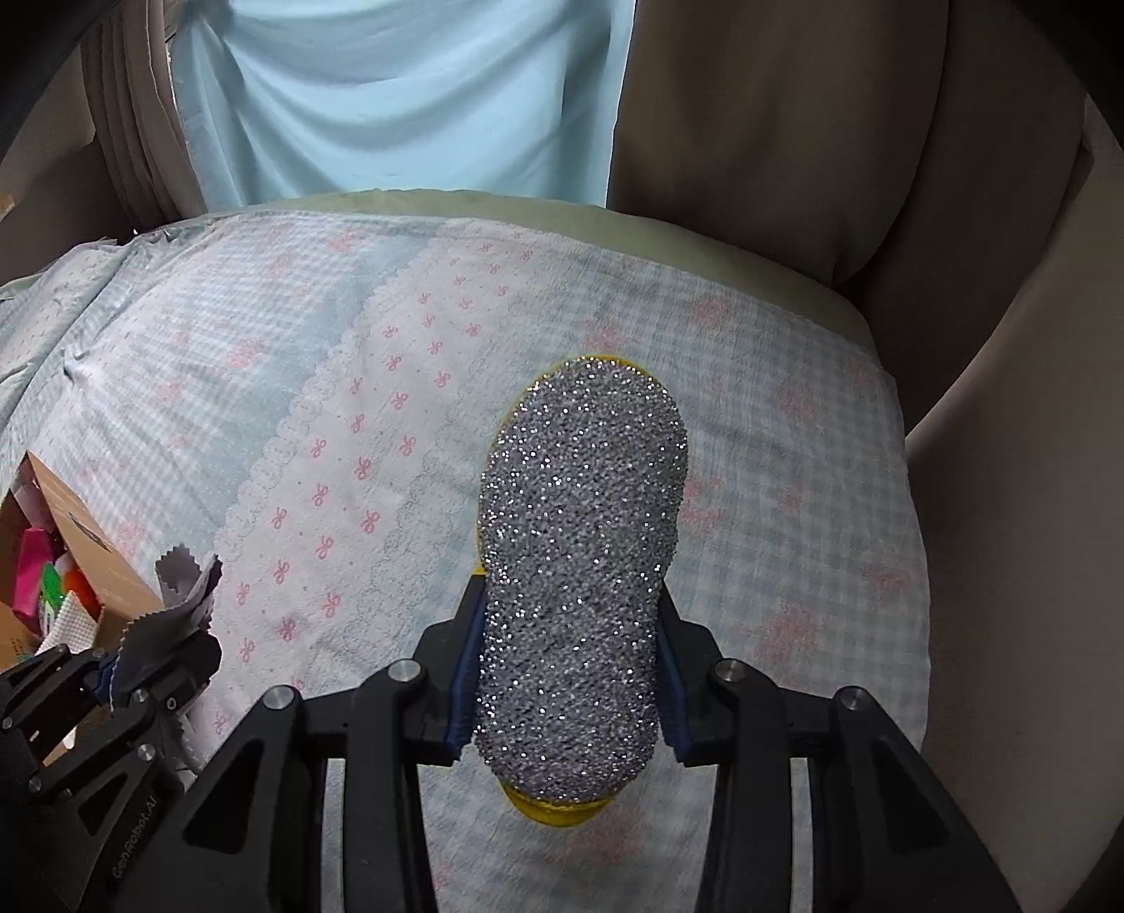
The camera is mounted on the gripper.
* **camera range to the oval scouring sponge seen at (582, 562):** 0.10 m
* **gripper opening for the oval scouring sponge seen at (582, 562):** 0.04 m
